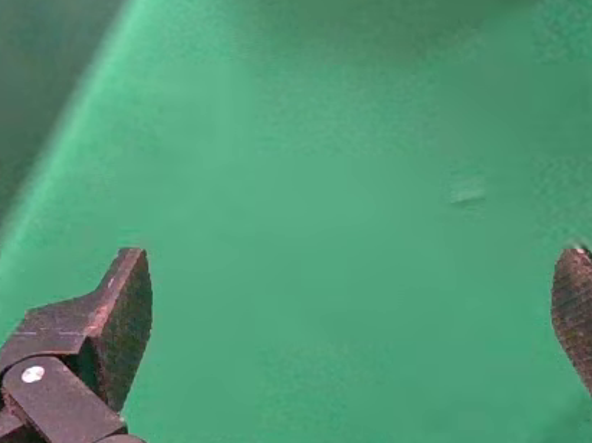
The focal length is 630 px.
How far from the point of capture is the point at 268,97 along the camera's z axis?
271 millimetres

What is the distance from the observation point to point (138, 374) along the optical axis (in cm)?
30.6

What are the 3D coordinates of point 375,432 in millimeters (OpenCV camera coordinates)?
(32, 85, 249)

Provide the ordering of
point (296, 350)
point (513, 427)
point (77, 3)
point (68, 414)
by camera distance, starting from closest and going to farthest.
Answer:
point (68, 414) → point (513, 427) → point (296, 350) → point (77, 3)

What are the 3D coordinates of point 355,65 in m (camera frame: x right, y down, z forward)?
(0.024, -0.063, 0.252)

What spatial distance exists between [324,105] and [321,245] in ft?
0.189

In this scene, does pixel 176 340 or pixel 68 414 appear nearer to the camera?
pixel 68 414

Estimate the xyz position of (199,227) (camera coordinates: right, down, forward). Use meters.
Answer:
(-0.044, 0.003, 0.288)

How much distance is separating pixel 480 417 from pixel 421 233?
0.072 metres

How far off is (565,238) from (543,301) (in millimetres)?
24

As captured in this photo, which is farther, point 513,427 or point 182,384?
point 182,384

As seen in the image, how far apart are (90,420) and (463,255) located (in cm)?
16.8

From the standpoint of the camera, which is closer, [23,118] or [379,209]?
[379,209]

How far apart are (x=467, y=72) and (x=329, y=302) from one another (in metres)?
0.105

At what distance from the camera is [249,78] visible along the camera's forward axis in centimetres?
27.5

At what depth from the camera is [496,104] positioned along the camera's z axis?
226 millimetres

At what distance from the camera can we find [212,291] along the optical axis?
0.938 feet

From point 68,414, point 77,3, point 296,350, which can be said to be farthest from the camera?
point 77,3

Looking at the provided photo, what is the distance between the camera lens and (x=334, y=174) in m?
0.257

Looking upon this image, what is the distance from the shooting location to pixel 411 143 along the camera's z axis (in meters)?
0.241

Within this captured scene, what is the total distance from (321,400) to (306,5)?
0.165 meters

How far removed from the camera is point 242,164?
0.277 meters

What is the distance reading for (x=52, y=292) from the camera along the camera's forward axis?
1.090ft
